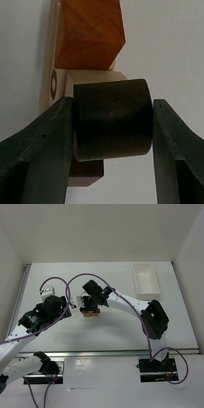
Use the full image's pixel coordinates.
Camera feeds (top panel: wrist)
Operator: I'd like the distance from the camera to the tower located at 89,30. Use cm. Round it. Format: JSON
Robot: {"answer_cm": 17}
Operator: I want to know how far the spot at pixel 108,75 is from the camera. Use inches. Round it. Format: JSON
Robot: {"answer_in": 7}
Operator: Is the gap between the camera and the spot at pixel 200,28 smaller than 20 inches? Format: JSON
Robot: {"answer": true}
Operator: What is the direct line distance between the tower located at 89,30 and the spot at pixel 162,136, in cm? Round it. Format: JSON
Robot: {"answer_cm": 8}
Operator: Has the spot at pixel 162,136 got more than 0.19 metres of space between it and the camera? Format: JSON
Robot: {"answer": false}
